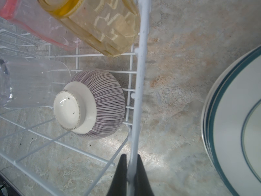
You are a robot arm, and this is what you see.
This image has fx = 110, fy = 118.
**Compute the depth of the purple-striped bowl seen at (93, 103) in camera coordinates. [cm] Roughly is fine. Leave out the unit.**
14

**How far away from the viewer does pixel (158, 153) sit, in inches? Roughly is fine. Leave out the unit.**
7

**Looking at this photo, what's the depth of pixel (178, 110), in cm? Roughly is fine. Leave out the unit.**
17

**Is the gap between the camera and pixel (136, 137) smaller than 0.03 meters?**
No

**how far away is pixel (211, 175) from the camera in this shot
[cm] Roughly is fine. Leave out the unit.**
15

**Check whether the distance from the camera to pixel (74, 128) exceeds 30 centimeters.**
No

